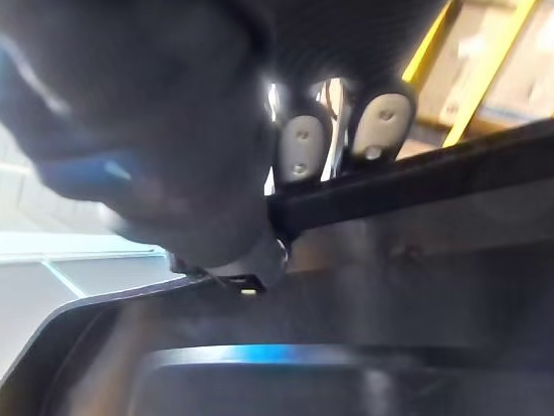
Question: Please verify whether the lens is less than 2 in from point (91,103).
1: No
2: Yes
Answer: 2

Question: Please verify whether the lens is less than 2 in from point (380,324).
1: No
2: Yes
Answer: 1

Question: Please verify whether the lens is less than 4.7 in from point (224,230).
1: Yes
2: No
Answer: 1

